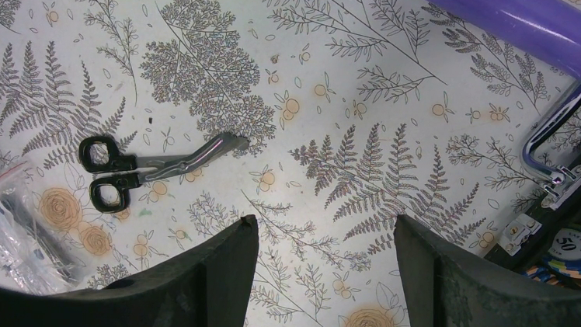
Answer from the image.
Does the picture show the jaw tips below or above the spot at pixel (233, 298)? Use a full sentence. In the picture, the jaw tips are above the spot at pixel (233, 298).
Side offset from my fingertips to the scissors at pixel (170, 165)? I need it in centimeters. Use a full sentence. With respect to the gripper tips, the lateral displacement of the scissors at pixel (170, 165) is 12.7 cm to the left.
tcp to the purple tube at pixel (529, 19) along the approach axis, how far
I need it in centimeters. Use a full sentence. The gripper's remaining advance to be level with the purple tube at pixel (529, 19) is 11.9 cm.
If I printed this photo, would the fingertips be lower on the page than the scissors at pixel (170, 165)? Yes.
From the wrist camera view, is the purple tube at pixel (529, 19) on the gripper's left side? no
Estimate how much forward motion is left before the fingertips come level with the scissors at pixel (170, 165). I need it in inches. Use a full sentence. The axial distance from the jaws to the scissors at pixel (170, 165) is 4.0 in.
